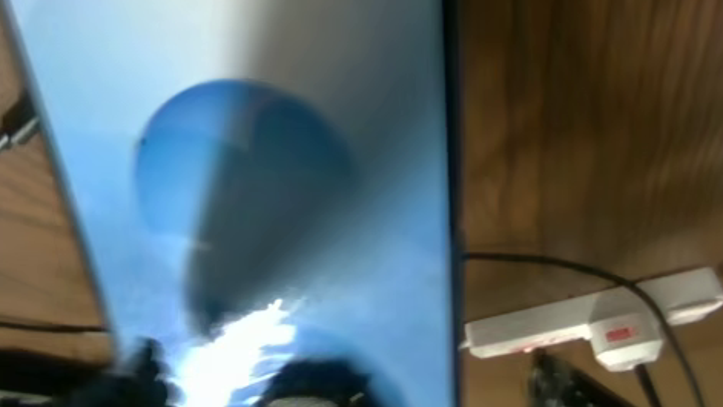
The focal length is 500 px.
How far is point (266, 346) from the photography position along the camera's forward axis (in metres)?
0.103

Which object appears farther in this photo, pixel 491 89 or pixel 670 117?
pixel 670 117

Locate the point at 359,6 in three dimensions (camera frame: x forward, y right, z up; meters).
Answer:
(0.075, 0.000, 0.030)

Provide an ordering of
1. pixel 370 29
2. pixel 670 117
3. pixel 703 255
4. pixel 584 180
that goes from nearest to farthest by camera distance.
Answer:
pixel 370 29, pixel 670 117, pixel 584 180, pixel 703 255

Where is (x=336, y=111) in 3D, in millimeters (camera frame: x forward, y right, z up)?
(81, -4, 15)

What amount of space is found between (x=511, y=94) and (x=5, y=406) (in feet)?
1.493

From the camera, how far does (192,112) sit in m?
0.086

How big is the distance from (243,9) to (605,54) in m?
0.142

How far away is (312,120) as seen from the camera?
0.270 feet

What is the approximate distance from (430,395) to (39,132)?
0.159 metres

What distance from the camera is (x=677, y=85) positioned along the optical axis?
0.633ft

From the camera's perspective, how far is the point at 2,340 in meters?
0.354

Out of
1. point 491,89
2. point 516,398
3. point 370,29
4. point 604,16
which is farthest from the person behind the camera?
point 516,398

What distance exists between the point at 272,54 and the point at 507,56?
0.112 m

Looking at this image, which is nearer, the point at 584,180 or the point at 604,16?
the point at 604,16

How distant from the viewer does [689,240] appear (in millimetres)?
341

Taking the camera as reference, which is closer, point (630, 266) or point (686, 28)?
point (686, 28)

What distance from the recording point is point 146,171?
9.3cm

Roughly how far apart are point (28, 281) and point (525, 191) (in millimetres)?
277

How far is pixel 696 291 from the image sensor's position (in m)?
0.393

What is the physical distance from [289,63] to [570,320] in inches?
15.88

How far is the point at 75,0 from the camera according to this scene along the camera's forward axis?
82mm

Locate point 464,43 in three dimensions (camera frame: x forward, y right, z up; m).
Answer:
(0.161, 0.033, 0.051)
